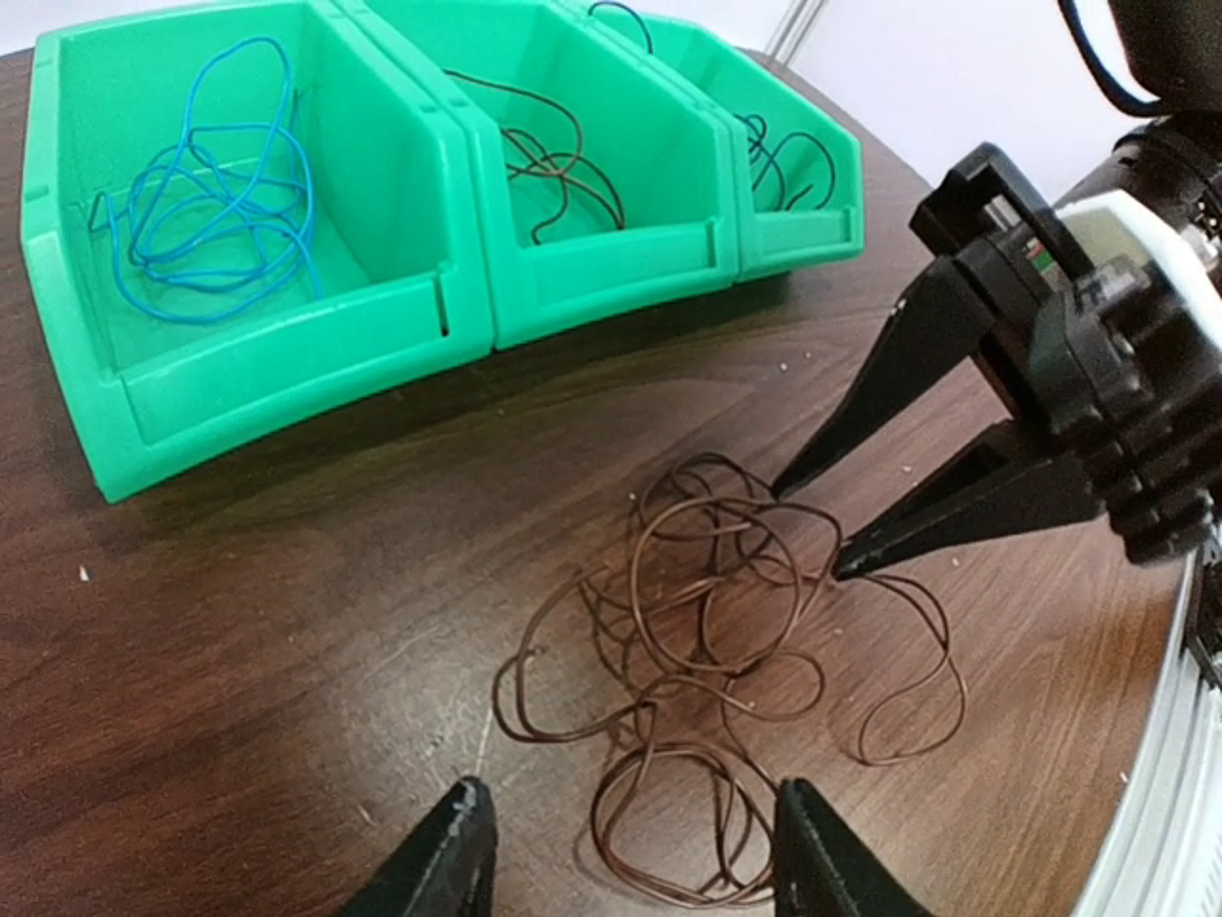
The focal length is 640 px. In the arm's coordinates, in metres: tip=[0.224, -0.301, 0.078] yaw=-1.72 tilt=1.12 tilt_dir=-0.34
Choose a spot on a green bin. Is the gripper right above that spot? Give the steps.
Green bin: pixel (163, 396)
Where the gripper would land: (537, 839)
Offset right in the image ≈ -0.112 m
Offset up in the image ≈ 0.076 m
Image right, in the arm's axes = (cos(yaw), sin(yaw)) = (cos(-1.72), sin(-1.72)) = (-0.149, -0.989)
Image up, in the arm's axes = (-sin(yaw), cos(yaw)) = (0.989, -0.149)
Move = offset right × image right + offset up × image up = -0.112 × (-0.149, -0.989) + 0.076 × (0.989, -0.149) = (0.092, 0.099) m
Goal = tip + move = (0.224, -0.301) + (0.092, 0.099) = (0.316, -0.202) m
Length of the move = √(0.092² + 0.099²) = 0.135 m
Lined up (within 0.02 m)? 0.135 ≥ 0.02, so no
